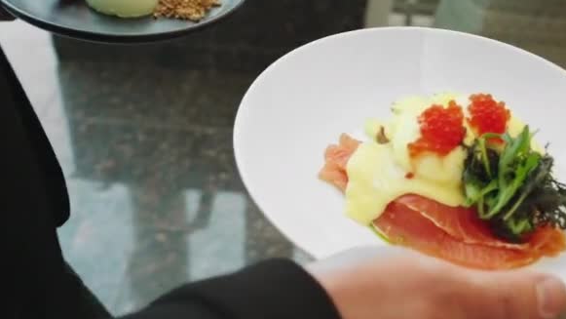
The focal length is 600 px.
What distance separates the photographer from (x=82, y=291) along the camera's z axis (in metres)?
0.66

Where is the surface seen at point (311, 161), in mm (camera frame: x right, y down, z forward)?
(30, 2, 636)

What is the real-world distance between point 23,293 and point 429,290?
1.30 feet

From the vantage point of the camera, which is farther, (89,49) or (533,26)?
(89,49)

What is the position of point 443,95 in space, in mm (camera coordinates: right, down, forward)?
(175, -70, 655)

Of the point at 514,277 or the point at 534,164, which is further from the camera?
the point at 534,164

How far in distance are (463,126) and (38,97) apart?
0.93m

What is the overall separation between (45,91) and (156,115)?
0.82ft

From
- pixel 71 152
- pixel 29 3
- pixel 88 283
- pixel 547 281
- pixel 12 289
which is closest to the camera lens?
pixel 547 281

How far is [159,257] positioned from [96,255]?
10 cm

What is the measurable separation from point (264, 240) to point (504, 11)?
56cm

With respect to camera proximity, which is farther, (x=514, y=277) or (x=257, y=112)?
(x=257, y=112)

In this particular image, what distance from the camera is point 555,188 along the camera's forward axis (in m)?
0.59

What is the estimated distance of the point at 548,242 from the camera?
0.57 m

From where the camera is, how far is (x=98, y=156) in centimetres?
113

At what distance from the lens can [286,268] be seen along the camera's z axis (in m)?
0.28

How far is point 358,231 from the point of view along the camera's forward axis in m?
0.59

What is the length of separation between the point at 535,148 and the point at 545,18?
490 mm

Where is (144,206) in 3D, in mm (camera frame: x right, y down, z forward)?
(-243, 82, 1056)

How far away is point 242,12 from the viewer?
3.98 ft

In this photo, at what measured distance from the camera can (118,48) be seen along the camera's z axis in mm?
1296

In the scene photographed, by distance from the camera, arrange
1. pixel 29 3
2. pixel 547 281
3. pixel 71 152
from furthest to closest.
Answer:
pixel 71 152 → pixel 29 3 → pixel 547 281

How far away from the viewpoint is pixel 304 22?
3.95 feet
